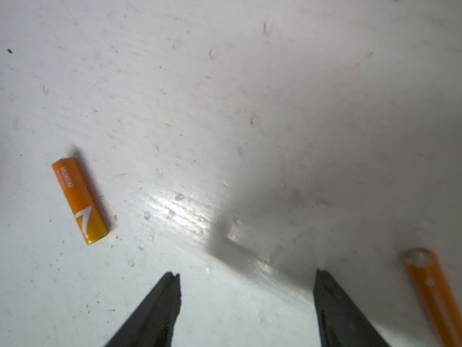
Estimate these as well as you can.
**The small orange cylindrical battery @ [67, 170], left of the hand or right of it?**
It's left for the small orange cylindrical battery @ [67, 170].

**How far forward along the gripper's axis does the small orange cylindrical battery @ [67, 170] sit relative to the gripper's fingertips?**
39mm or so.

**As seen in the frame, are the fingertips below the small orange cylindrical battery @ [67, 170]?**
Yes.

